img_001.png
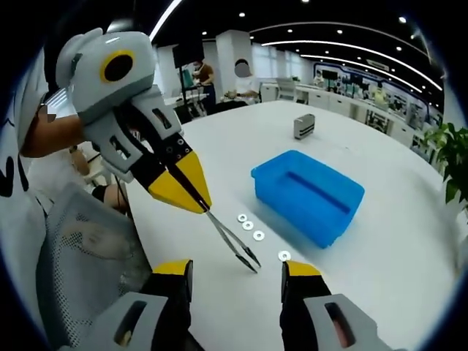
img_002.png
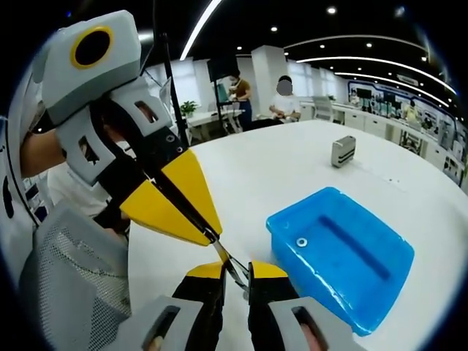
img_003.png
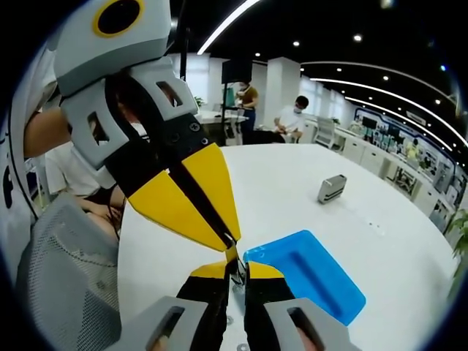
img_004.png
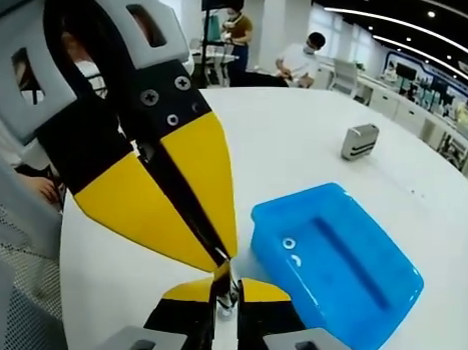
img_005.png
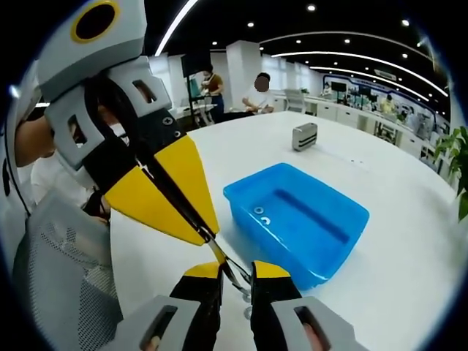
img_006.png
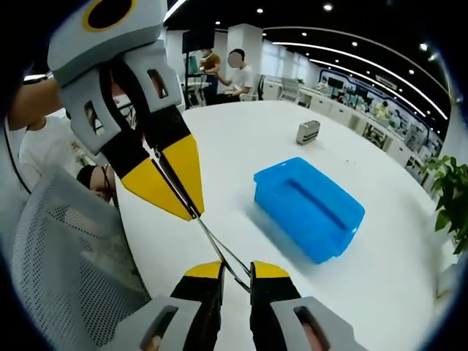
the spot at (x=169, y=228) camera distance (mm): 212
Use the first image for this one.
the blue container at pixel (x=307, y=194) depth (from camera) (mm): 268
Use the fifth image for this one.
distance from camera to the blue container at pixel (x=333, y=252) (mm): 159
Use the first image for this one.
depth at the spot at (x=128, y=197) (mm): 310
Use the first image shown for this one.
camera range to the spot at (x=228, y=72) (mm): 3187
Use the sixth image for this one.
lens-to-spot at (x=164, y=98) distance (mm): 73
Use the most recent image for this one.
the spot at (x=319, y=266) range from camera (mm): 177
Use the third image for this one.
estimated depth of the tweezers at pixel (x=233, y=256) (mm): 87
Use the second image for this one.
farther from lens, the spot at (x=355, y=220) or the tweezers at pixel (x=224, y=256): spot at (x=355, y=220)
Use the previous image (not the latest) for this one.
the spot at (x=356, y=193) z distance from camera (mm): 247
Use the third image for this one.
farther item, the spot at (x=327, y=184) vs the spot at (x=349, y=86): spot at (x=349, y=86)
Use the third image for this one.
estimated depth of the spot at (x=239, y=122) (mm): 2281
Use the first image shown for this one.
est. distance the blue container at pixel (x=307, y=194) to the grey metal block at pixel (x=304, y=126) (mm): 278
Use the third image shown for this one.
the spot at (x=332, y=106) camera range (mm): 4600
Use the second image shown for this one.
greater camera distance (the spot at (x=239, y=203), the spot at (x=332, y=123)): spot at (x=332, y=123)
